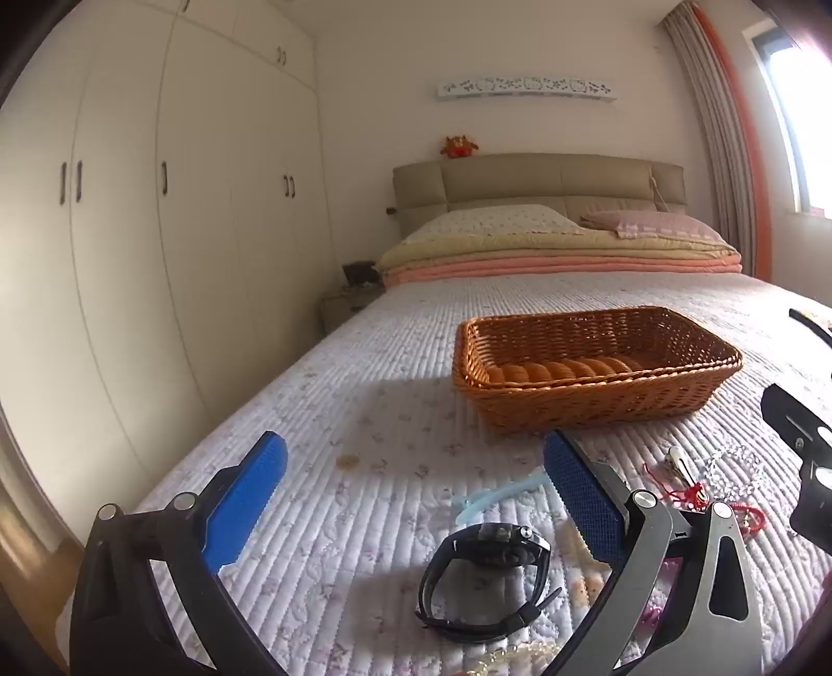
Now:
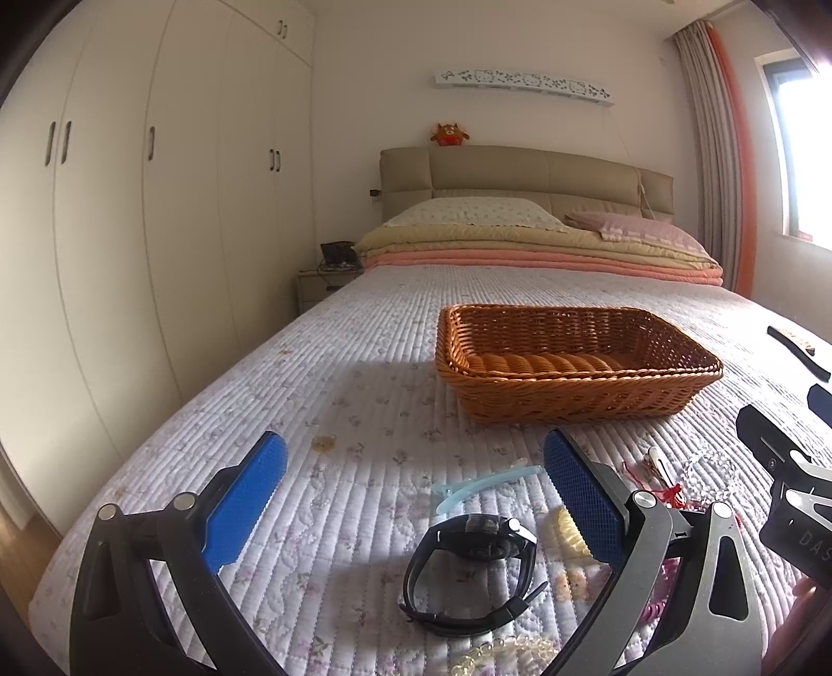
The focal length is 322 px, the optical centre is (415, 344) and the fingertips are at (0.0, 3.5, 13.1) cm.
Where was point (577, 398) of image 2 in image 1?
[593, 403]
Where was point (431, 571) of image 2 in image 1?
[449, 580]
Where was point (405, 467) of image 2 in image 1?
[427, 481]
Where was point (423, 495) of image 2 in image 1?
[443, 507]
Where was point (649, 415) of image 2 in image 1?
[670, 413]
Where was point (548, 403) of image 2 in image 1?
[565, 409]
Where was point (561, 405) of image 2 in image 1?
[578, 411]
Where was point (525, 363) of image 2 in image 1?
[544, 371]
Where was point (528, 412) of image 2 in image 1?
[546, 420]
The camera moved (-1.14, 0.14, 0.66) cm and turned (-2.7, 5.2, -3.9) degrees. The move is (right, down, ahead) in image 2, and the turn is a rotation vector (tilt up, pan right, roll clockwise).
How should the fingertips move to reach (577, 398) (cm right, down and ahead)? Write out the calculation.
In image 1: (593, 403)
Lens distortion: too large to triangulate
Depth by eye ≈ 22.7 cm
Right of the camera ≈ 12.7 cm
Down from the camera ≈ 4.3 cm
From the fingertips = (right, down, depth) - fingertips = (12.7, 4.3, 22.7) - (0.0, 3.5, 13.1) = (12.7, 0.8, 9.6) cm
Between the fingers? no
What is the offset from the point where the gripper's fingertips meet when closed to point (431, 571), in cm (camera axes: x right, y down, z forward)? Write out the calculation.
In image 1: (449, 580)
Lens distortion: large, but it has little effect on this depth
Without the rotation = (449, 580) rotated by (2.7, -5.2, 3.9) degrees = (404, 557)
Parallax in x = 404 - 431 = -27 px
Pixels from centre = 404 - 415 = -11 px
Depth = (focal length * move right - pixels from centre * move ahead) / parallax = (322 * (-1.14) - (-11) * 0.66) / (-27) = (-367.08 - (-7.26)) / (-27) = -359.82 / (-27) = 13.3 cm
Right of the camera ≈ 0.8 cm
Down from the camera ≈ 11.5 cm
From the fingertips = (right, down, depth) - fingertips = (0.8, 11.5, 13.3) - (0.0, 3.5, 13.1) = (0.8, 8.0, 0.2) cm
Between the fingers? no
